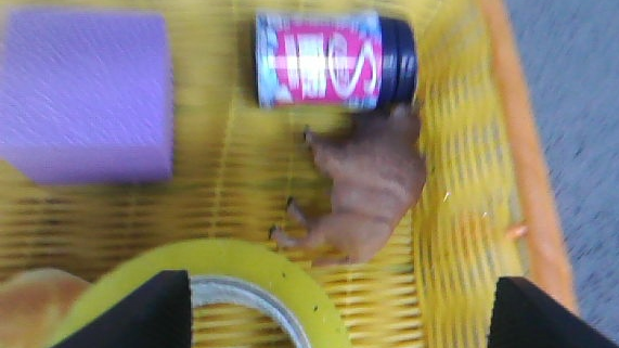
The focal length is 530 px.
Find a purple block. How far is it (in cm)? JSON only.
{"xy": [88, 89], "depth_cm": 21.1}
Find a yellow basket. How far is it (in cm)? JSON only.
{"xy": [415, 306], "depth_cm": 26.3}
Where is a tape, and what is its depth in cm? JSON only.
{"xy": [232, 271], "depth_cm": 20.6}
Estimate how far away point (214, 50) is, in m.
0.289
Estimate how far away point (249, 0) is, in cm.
27.8
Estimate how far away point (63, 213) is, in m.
0.251
